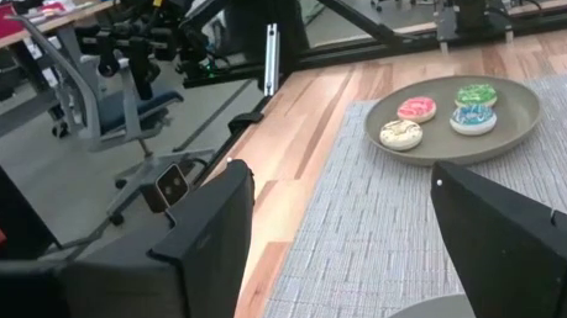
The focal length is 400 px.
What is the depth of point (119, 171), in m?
2.562
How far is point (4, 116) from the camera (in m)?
2.964
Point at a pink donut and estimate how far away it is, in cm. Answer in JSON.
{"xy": [418, 109], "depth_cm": 50.9}
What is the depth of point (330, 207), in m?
0.417
